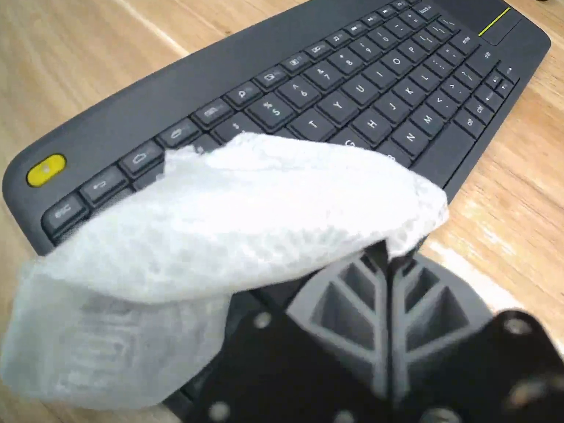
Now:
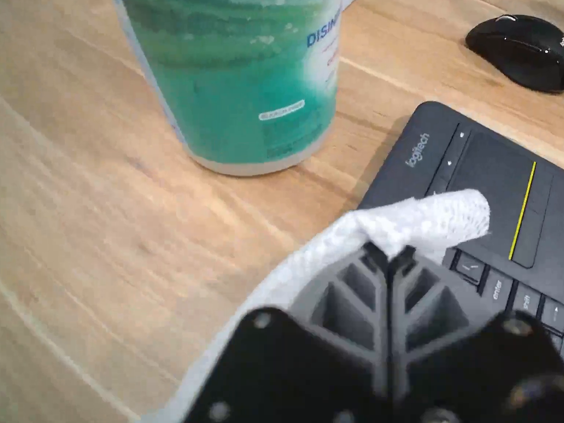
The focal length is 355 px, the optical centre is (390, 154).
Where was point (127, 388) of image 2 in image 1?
[166, 19]
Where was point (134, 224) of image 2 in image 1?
out of view
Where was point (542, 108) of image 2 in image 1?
[522, 1]
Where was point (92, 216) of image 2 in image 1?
out of view
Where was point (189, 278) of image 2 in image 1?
out of view
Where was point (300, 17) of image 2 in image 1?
out of view
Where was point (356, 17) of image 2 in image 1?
out of view
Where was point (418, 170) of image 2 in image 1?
out of view
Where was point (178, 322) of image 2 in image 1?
out of view
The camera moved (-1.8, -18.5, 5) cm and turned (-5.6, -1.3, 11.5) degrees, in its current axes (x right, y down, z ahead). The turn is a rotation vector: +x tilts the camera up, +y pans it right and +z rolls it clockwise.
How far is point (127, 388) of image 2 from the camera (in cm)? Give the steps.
Match in image 1: (166, 19)
Lens distortion: too large to triangulate
Estimated depth ≈ 14.3 cm
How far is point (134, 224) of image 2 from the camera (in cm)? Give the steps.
Match in image 1: out of view, so can't triangulate
Estimated depth ≈ 18.8 cm
